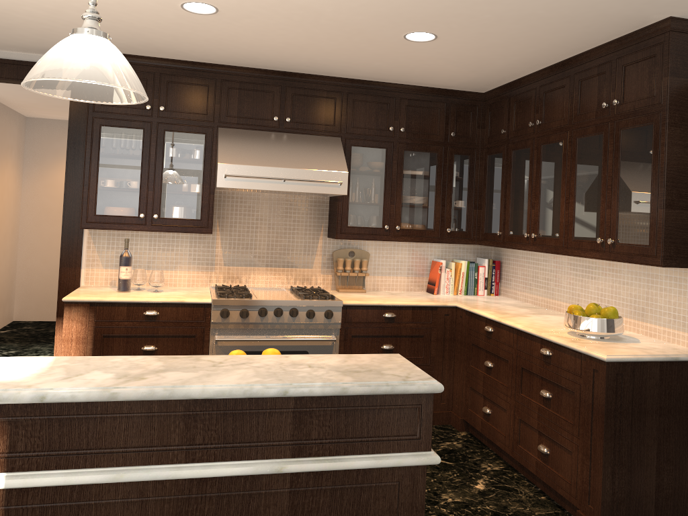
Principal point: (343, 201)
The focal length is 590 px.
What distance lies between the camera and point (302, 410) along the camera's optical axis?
4.81ft

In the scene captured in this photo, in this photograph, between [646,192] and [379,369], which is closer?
[379,369]

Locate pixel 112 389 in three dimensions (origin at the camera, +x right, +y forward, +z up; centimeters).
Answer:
(-53, 135, -43)

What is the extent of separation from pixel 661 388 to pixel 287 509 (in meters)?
2.26

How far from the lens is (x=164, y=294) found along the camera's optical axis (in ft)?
13.6

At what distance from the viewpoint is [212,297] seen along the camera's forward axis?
4077mm

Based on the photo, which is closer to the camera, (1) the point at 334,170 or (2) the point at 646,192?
(2) the point at 646,192

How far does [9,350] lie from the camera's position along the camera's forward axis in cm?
600

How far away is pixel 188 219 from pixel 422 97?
2064 mm

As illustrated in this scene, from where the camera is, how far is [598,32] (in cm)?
326

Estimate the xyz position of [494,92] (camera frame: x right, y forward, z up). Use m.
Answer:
(1.20, 4.73, 0.87)

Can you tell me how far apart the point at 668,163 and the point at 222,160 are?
2.72 meters

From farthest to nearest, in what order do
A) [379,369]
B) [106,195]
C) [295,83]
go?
[295,83] → [106,195] → [379,369]

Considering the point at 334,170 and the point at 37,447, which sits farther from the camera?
the point at 334,170

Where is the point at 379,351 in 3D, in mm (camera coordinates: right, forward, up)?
(263, 4348, -1098)

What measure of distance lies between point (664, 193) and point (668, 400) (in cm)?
103

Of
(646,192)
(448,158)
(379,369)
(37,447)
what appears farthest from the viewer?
(448,158)

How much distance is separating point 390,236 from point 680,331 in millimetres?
2123

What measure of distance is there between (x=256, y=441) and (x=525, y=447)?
102 inches

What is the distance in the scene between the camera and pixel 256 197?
4733 millimetres

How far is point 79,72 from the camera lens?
4.84ft

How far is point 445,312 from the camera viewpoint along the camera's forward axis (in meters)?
4.46

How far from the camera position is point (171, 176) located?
4.30m
